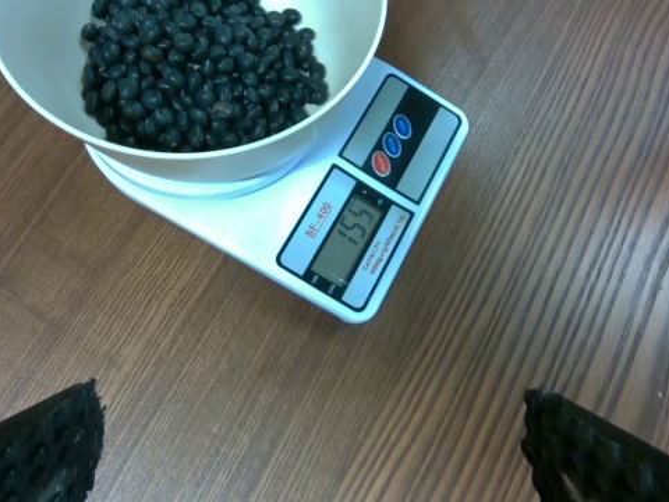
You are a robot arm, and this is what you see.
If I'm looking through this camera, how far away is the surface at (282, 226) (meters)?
~0.249 m
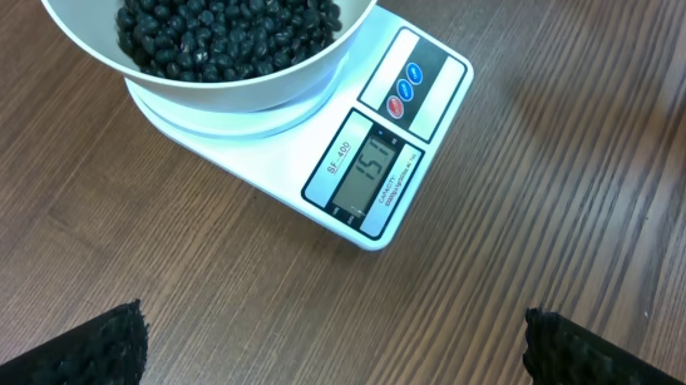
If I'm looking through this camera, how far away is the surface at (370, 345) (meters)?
~0.251 m
